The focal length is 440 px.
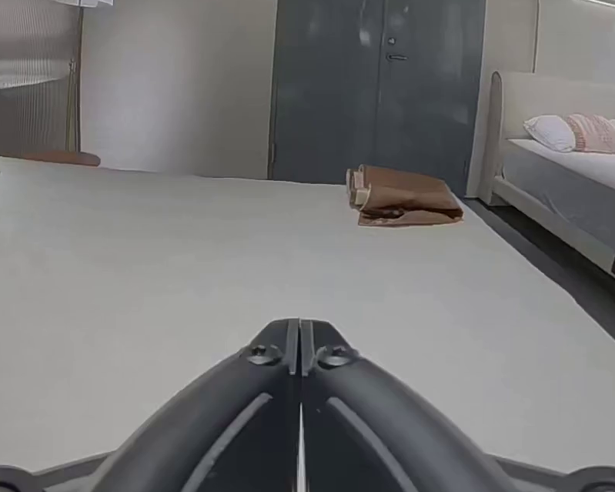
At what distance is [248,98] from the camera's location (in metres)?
2.737

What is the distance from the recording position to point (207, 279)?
75.3 centimetres

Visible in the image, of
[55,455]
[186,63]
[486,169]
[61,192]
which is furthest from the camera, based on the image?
[486,169]

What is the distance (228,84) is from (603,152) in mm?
2490

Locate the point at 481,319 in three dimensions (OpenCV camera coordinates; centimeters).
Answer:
(27.7, 12.9, 67.8)

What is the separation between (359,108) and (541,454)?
2650 mm

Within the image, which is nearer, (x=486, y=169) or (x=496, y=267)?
(x=496, y=267)

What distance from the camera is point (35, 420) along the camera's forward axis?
40.9 centimetres

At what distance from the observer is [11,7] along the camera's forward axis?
66.46 inches

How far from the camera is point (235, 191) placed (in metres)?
1.222

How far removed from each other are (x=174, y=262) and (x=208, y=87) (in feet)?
7.245

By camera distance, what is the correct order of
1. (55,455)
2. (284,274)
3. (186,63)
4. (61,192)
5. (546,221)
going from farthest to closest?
1. (186,63)
2. (546,221)
3. (61,192)
4. (284,274)
5. (55,455)

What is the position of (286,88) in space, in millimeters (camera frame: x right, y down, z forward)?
(-139, -1019, 2726)

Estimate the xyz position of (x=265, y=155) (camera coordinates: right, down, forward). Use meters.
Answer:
(-0.282, -0.607, 2.901)

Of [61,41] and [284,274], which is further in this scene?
[61,41]

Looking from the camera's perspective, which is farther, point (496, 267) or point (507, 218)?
point (507, 218)

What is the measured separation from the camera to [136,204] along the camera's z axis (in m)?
1.051

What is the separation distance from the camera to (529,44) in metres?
2.639

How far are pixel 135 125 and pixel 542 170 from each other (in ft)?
8.540

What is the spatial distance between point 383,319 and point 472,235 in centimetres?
45.0

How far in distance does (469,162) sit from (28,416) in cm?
307.5

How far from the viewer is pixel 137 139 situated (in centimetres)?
279.9

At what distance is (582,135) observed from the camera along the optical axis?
2.330m
